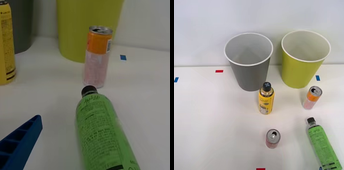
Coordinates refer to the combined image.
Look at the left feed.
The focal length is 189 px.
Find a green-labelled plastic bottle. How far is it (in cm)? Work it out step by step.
Pixel: (106, 149)
Edge pixels: (81, 157), (130, 147)
Size in the image = √((130 - 81)² + (157 - 147)²) = 50 px
Physical size ≈ 6.3 cm
Depth = focal length · physical size / size in the image = 189 · 6.3 / 50 = 23.8 cm
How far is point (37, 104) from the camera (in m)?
0.36
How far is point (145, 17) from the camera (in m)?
0.66
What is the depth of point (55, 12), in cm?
63.4
